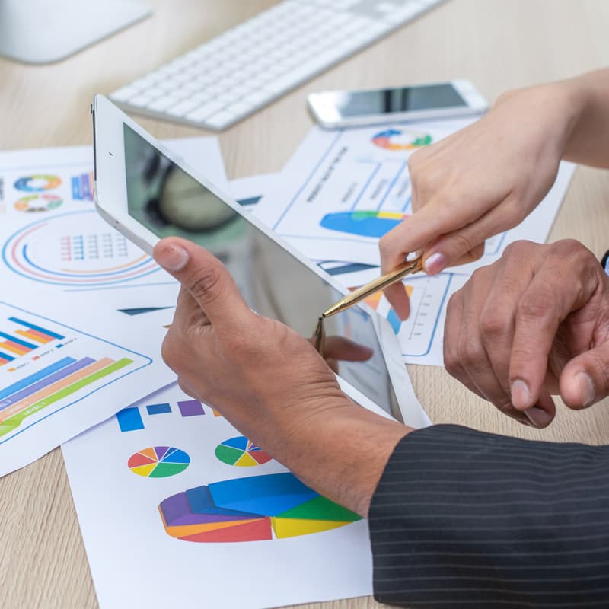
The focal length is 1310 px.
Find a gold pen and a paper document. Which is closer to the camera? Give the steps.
Gold pen: pixel (375, 286), depth: about 78.9 cm
Paper document: pixel (371, 193), depth: about 97.8 cm
Compare the depths: 78.9 < 97.8
Closer: gold pen
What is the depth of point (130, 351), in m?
0.795
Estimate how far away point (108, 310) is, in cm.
83.4
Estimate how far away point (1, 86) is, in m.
1.146
